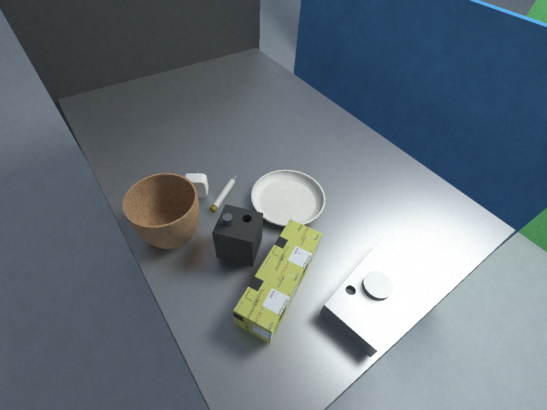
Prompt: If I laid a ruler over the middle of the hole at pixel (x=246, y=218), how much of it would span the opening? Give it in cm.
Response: 1.5 centimetres

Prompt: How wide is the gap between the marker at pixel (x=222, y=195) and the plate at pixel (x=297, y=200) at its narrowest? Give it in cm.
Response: 4.4 centimetres

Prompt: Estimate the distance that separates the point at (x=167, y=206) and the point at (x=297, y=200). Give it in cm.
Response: 23.9 centimetres

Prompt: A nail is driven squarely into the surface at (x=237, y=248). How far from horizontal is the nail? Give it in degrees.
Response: 0 deg

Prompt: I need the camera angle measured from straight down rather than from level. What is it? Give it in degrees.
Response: 39 deg

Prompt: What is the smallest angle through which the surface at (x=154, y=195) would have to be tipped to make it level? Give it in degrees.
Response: 82 deg

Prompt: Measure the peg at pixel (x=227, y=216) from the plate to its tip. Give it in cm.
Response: 1.7 centimetres

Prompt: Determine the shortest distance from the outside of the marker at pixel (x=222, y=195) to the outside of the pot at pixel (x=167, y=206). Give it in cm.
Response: 2.9 centimetres

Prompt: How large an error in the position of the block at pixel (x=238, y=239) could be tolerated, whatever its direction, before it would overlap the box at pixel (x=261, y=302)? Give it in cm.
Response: 2.3 centimetres

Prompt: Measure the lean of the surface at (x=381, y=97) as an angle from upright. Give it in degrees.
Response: 0 deg

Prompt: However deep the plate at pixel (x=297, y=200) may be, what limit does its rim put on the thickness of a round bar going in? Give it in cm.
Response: 13.4 centimetres

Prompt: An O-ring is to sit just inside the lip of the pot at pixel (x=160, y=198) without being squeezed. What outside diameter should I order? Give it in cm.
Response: 10.4 centimetres

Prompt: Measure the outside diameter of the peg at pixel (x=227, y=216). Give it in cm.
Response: 1.4 centimetres

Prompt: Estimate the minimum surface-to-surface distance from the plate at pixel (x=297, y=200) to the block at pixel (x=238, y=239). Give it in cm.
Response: 2.8 centimetres

